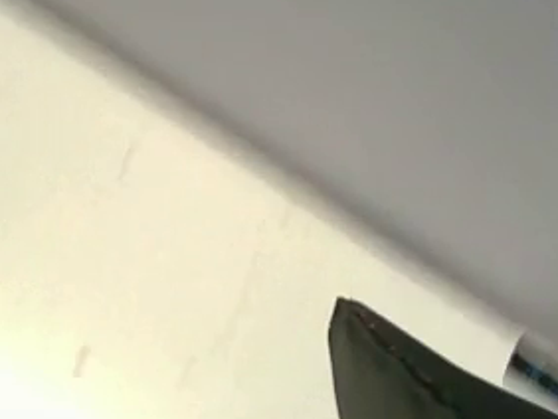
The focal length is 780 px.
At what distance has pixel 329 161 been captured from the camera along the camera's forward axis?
1.965ft

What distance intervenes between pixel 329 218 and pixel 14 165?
248mm

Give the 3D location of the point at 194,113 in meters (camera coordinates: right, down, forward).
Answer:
(-0.068, -0.077, 0.621)

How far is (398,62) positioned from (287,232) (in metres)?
0.163

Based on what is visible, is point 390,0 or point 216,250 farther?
point 216,250

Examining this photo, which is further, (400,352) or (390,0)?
(390,0)

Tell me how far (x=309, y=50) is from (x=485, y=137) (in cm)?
12.7

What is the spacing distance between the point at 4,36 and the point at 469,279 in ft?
1.358

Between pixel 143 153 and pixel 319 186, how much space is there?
0.465ft

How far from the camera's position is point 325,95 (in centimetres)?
55.3

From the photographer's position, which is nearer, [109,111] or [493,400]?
[493,400]

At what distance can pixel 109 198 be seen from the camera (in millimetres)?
564

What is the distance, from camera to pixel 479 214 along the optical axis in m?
0.576

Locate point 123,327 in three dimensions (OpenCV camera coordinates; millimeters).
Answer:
(-107, 81, 522)

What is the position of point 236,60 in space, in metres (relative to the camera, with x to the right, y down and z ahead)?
(-0.032, -0.107, 0.563)

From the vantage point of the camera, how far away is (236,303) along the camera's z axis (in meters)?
0.562

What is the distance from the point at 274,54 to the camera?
0.544 meters

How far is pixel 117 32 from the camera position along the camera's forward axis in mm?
591

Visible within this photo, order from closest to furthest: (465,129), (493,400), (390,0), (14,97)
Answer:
1. (493,400)
2. (390,0)
3. (465,129)
4. (14,97)

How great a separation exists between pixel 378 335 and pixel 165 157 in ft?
1.598

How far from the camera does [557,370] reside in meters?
0.641

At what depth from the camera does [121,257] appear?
1.789 ft

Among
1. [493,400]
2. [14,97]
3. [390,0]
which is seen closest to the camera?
[493,400]
